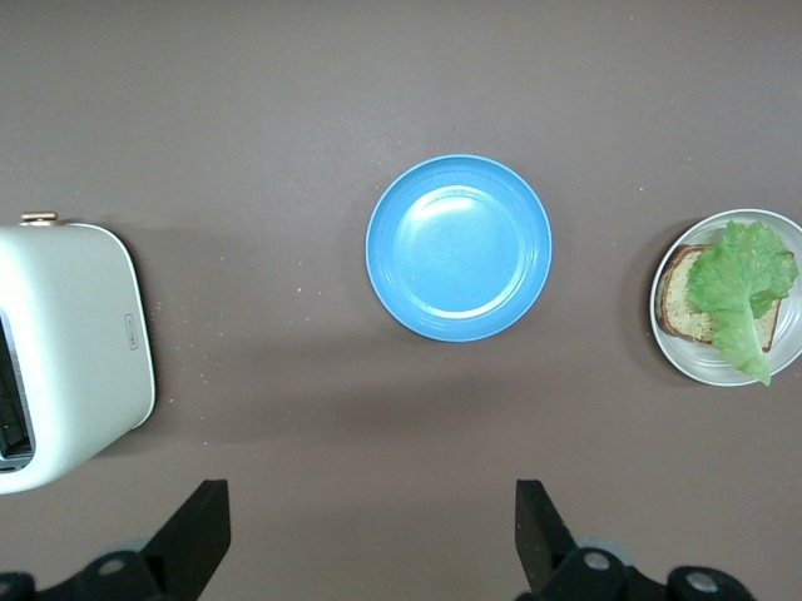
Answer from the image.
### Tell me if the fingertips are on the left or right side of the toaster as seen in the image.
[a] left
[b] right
b

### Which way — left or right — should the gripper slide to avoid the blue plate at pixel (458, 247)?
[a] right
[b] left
b

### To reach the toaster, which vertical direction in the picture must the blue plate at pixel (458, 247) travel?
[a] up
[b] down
b

